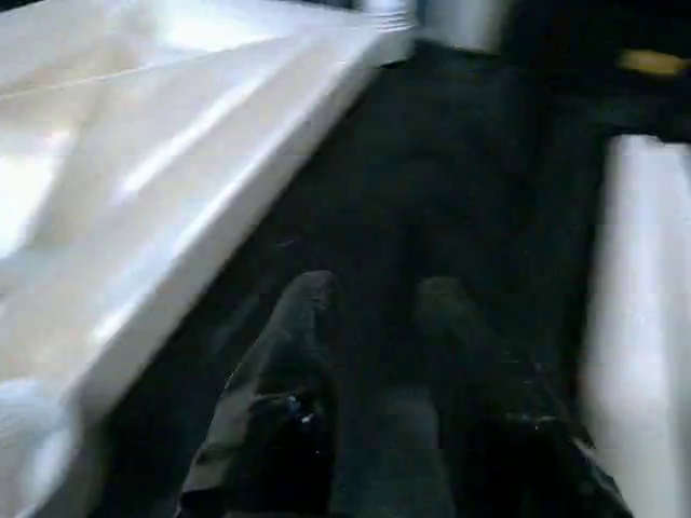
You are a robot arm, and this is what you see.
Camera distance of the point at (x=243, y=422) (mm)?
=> 67 millimetres
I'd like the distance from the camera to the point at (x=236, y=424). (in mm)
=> 67 millimetres
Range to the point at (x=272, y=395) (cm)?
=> 7.1 centimetres
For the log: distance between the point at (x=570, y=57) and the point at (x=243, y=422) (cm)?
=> 47.6 centimetres
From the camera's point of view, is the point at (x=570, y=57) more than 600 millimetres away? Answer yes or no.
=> no
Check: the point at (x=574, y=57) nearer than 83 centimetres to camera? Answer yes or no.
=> yes
